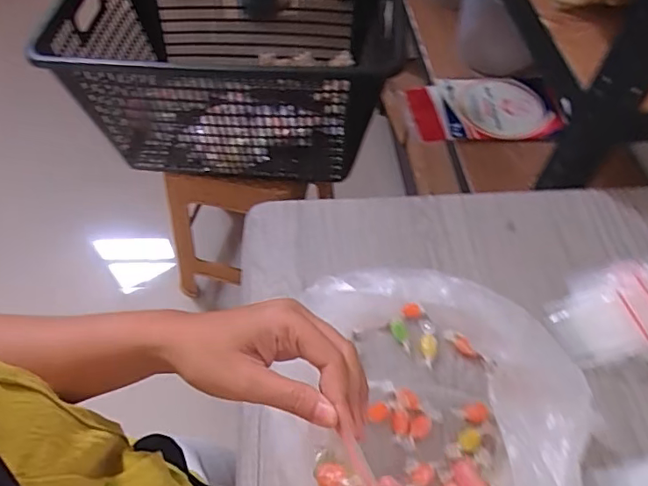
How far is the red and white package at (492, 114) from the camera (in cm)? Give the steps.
Edges: (407, 118), (561, 116)
True size ≈ 31.3 cm
Size in the image = sqrt((561 - 407)^2 + (118 - 116)^2) = 154 px
Focal length ≈ 510 px
Depth = focal length * true size / size in the image = 510 * 31.3 / 154 = 103.7 cm
